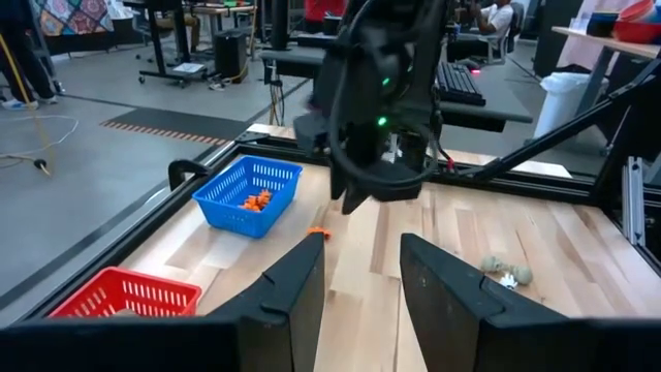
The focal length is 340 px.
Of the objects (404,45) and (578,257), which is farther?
(578,257)

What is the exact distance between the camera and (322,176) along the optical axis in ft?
2.171

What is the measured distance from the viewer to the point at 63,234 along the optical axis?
66.84 inches

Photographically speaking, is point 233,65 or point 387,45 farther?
point 233,65

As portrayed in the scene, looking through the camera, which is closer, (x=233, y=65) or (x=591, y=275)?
(x=591, y=275)

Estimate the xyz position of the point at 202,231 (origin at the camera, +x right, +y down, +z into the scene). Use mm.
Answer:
(-194, 64, 496)

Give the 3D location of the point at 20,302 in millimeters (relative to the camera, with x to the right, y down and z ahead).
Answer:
(-1261, 455, 1335)

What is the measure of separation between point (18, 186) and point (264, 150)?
2.230 meters

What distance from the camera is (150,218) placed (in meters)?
0.489

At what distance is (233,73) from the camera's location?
13.476 feet

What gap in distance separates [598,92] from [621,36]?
2.870 ft

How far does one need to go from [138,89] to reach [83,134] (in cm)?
128.5

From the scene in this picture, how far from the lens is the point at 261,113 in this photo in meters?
3.362

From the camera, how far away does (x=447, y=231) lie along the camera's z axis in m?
0.532

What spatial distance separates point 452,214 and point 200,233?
0.409 m

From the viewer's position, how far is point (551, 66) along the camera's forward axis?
153.93 inches

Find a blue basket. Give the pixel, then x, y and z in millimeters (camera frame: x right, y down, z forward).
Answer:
[248,193], at (-149, 8, 587)

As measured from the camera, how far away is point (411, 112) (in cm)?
59.8
